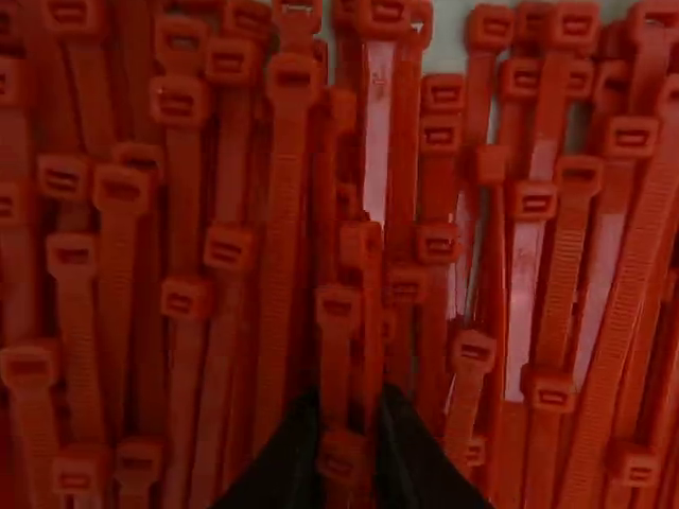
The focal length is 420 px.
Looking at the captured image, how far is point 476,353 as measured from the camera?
90 mm

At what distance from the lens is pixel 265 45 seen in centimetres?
8.0

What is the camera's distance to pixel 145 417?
86mm

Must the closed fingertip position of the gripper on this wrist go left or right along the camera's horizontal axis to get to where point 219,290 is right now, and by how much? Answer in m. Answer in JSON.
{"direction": "left", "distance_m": 0.026}

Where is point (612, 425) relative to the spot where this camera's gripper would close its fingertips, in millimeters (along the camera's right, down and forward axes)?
(63, 6, 4)

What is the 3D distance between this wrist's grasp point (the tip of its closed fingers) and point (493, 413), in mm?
33

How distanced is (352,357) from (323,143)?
0.142 feet

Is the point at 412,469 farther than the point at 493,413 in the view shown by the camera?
No

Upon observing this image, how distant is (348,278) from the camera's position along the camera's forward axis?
84 mm

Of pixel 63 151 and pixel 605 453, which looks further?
pixel 605 453

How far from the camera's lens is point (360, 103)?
0.08m

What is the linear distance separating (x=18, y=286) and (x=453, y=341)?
0.09m

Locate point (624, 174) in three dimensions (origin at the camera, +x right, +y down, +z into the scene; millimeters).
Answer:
(59, -18, 88)

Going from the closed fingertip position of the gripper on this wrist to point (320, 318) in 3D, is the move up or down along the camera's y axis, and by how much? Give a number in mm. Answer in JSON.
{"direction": "up", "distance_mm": 23}

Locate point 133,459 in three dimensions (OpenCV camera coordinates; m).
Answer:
(-0.045, 0.042, 0.086)

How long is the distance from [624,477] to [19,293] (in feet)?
0.45

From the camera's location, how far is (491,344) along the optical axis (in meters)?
0.09

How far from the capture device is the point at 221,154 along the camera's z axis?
0.263 feet

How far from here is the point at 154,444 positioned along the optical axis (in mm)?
85

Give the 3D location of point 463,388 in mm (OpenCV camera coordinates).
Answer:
(25, 29, 91)

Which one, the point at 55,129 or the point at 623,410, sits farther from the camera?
the point at 623,410

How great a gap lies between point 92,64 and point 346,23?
4.8 centimetres

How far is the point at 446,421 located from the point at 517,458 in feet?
0.07

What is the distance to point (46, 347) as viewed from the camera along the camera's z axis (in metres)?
0.08

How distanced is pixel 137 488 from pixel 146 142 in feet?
0.23
